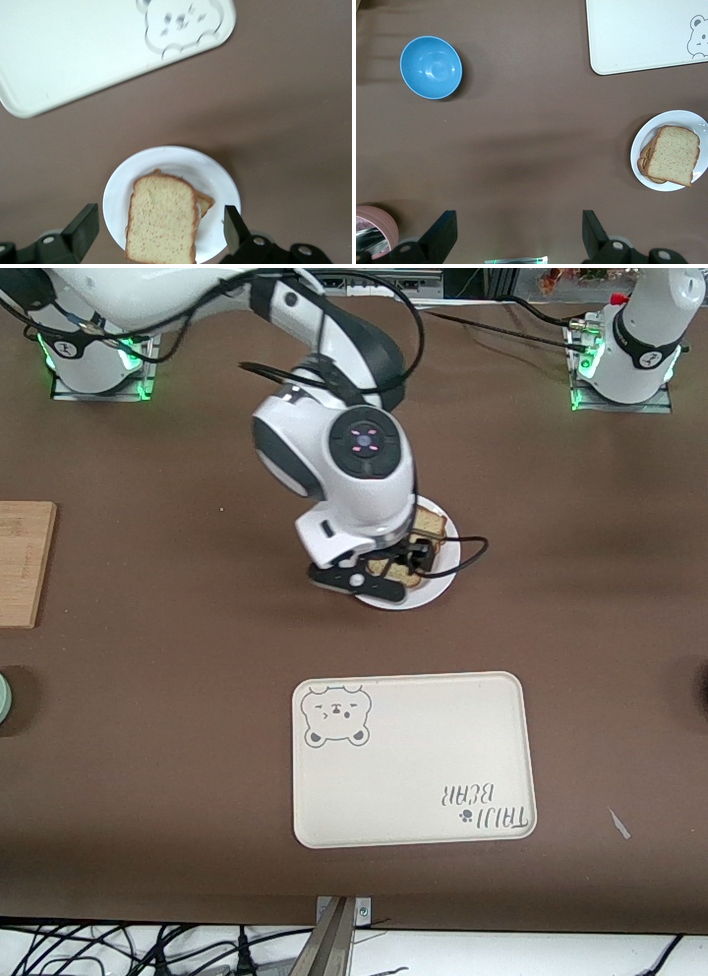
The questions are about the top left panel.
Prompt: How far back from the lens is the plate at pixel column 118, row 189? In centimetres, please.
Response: 35.5 cm

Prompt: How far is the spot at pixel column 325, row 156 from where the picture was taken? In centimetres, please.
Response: 34.6 cm

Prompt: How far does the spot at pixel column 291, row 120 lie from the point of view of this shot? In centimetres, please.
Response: 33.6 cm

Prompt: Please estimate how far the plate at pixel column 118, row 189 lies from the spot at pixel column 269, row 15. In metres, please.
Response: 0.354 m

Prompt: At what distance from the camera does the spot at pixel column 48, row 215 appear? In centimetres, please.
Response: 39.7 cm

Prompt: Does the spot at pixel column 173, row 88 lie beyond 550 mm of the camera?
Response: nope

